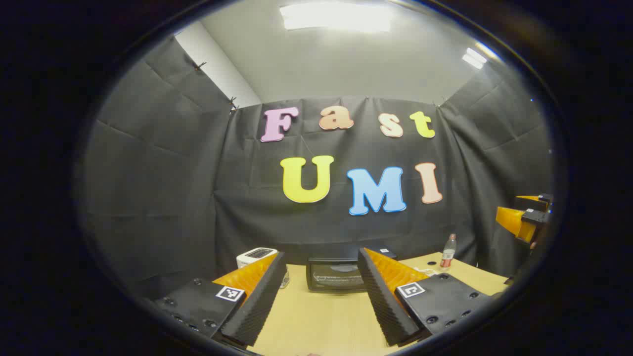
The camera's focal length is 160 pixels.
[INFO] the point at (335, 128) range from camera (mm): 1205
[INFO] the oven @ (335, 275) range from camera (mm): 574
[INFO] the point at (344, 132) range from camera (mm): 1179
